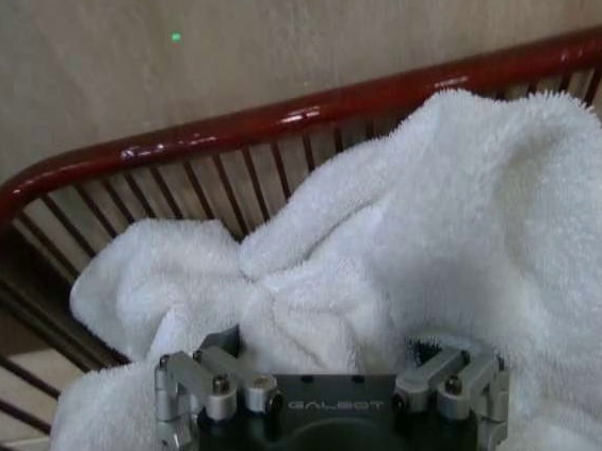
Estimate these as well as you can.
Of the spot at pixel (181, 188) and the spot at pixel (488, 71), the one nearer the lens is the spot at pixel (488, 71).
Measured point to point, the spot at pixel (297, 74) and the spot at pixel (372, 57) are 4.2 centimeters apart.
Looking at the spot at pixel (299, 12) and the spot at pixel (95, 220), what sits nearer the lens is the spot at pixel (299, 12).
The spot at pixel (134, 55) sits 18.9 centimeters from the camera.
